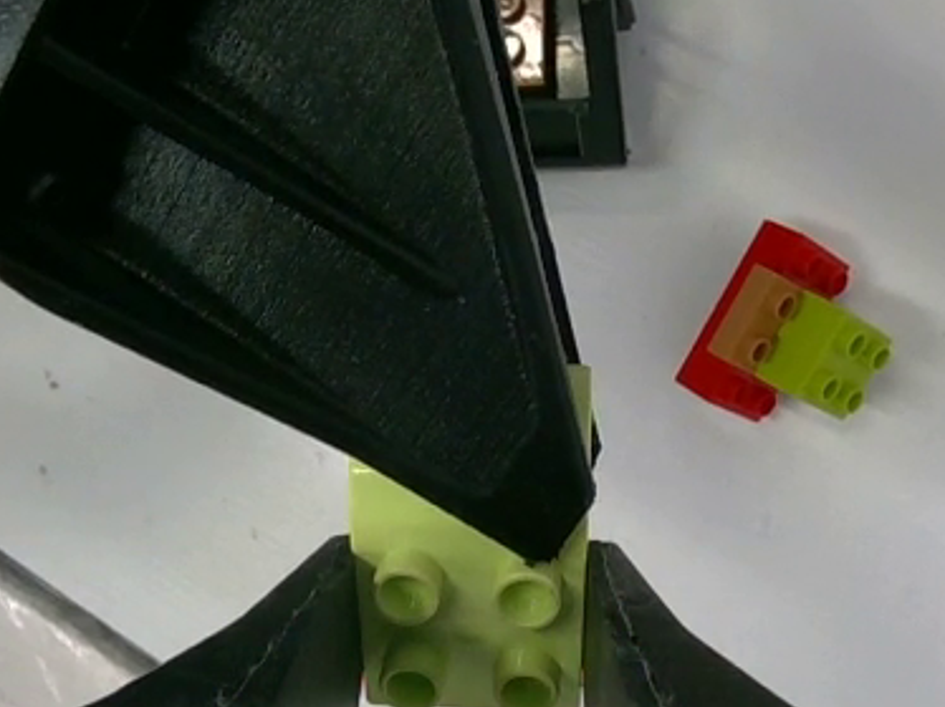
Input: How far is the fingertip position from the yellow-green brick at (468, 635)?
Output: 1.5 centimeters
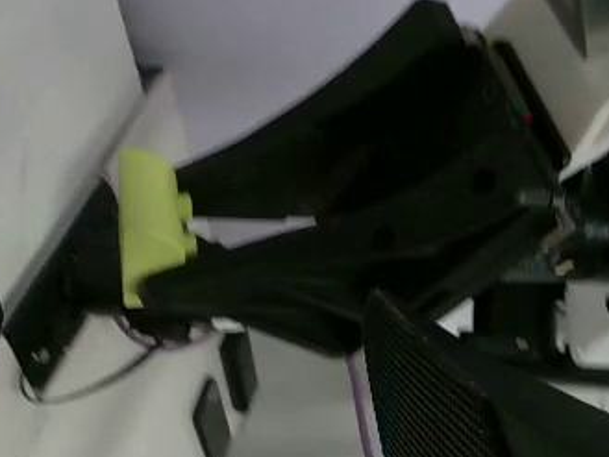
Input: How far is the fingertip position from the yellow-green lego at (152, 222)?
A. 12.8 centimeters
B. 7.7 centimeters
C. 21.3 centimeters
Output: B
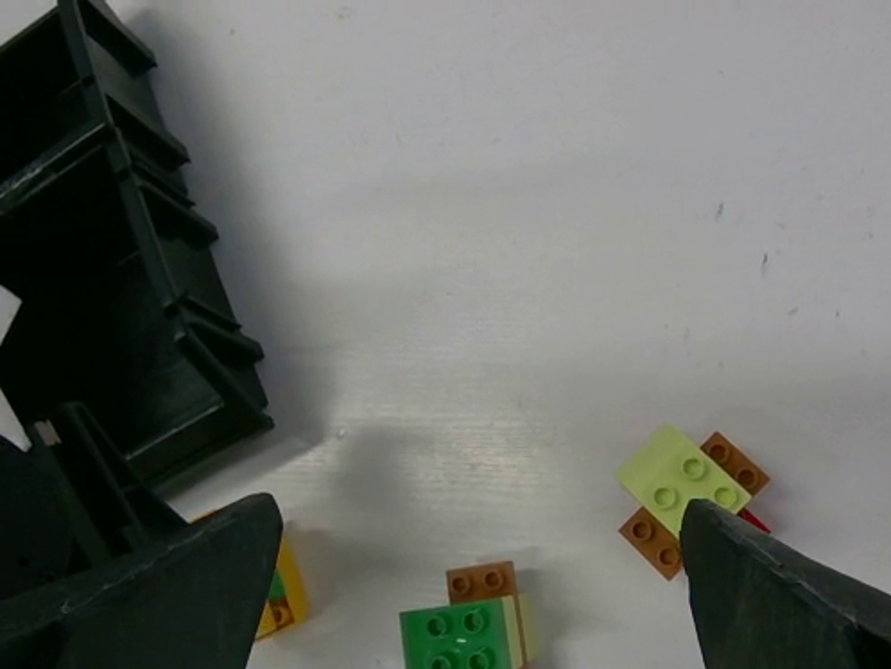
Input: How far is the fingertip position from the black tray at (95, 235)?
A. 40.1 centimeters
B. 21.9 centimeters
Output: A
